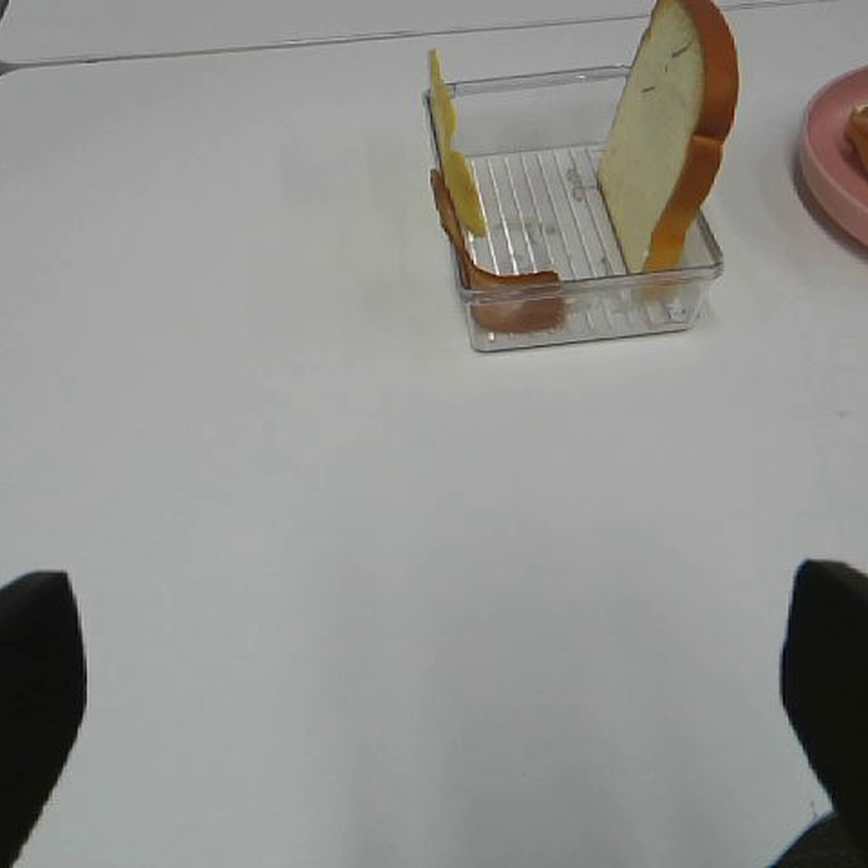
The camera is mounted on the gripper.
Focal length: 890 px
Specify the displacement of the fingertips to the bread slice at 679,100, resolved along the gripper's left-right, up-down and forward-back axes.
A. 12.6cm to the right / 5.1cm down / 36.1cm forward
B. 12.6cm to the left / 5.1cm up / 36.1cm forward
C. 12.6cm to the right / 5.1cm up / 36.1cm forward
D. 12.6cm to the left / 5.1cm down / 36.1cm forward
C.
